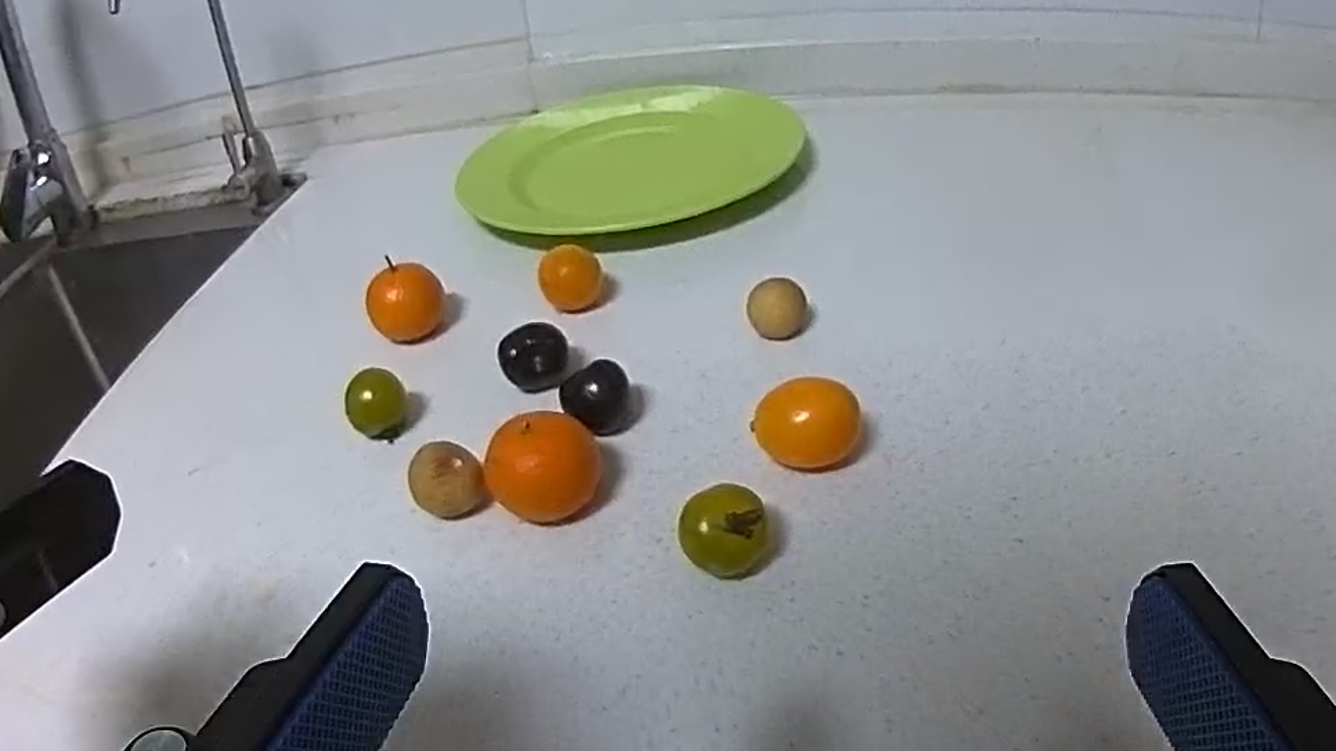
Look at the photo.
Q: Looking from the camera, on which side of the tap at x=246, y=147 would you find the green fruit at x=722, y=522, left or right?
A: Right
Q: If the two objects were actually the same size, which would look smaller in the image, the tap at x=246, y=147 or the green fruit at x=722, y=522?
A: The tap
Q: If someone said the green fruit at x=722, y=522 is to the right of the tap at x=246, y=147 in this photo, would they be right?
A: Yes
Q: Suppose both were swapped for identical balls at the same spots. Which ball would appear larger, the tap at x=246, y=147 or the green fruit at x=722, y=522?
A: The green fruit
